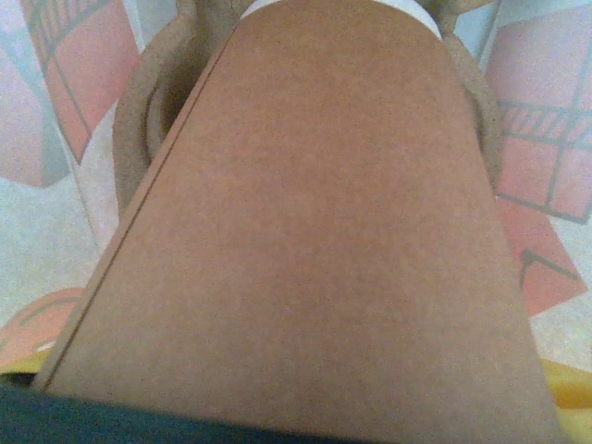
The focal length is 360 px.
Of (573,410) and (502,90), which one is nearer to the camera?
(573,410)

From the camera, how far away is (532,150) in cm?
14.8

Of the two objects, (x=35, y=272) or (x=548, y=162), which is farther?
(x=35, y=272)

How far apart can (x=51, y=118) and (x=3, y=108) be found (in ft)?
0.049

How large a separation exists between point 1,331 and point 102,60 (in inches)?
6.90

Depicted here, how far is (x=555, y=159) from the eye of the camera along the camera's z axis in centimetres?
15.1

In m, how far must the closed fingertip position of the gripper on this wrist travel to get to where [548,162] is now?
0.134

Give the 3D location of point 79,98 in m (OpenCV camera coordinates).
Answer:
(-0.077, -0.042, 0.125)

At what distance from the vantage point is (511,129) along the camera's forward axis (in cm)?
14.1

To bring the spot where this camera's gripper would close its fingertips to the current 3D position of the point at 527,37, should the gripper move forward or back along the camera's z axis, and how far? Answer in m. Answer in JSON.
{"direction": "forward", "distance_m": 0.027}

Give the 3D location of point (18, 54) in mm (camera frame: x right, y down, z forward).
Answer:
(-90, -53, 115)

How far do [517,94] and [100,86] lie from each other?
149 millimetres

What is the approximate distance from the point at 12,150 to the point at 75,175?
22 millimetres

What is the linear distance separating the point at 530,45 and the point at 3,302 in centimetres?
26.4

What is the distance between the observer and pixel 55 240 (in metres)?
0.163

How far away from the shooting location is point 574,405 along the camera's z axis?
67 millimetres

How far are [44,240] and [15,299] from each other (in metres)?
0.051

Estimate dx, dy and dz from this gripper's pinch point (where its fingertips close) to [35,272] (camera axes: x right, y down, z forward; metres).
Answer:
(-0.129, -0.009, 0.081)

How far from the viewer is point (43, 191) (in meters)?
0.147

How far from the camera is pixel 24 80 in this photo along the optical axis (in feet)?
0.394

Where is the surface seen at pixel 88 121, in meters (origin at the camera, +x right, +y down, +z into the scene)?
(-0.076, -0.035, 0.130)

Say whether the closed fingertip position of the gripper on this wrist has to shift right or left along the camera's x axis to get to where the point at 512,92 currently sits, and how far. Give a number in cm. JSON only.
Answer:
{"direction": "right", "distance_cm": 7.9}

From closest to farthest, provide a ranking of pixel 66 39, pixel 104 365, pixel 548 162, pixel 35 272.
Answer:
1. pixel 104 365
2. pixel 66 39
3. pixel 548 162
4. pixel 35 272

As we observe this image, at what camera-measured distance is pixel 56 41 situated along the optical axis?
0.371 ft

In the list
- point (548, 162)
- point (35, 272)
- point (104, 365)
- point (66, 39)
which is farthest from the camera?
point (35, 272)

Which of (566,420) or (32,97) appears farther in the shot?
(32,97)

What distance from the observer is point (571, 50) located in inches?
4.86
